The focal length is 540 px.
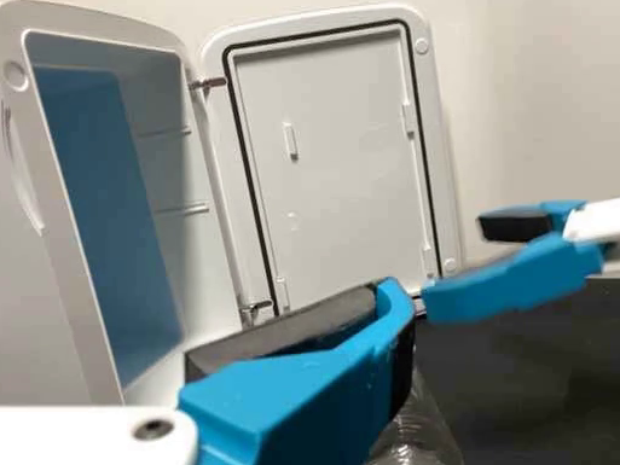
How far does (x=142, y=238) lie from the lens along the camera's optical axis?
0.605 m

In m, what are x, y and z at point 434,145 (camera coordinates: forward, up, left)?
(0.634, 0.102, -0.146)

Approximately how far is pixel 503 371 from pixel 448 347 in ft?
0.242

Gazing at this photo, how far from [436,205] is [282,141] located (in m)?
0.199

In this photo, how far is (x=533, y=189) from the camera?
2.266 ft

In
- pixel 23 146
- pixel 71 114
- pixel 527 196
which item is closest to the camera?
pixel 23 146

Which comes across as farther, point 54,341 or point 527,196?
point 527,196

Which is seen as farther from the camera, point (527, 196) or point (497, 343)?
point (527, 196)

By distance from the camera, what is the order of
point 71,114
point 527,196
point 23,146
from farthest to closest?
point 527,196, point 71,114, point 23,146

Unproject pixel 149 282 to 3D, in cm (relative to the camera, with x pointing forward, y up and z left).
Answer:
(61.3, -5.6, 18.1)

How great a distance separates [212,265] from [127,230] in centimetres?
9.8

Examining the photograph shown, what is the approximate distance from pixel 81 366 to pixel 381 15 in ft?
1.489

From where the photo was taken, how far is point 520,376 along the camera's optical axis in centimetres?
48.8

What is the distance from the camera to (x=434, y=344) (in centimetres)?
58.0

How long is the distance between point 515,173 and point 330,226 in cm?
25.8

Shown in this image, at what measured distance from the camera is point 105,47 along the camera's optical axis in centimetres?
48.1

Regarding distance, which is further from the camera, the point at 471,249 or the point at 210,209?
the point at 471,249

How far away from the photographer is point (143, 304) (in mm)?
604

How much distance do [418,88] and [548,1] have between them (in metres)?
0.179

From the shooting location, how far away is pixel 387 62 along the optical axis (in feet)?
1.988

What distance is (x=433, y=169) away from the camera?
63.7cm

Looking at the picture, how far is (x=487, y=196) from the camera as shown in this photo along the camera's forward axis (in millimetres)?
714

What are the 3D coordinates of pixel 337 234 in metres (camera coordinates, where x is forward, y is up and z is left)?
(0.632, -0.003, -0.033)
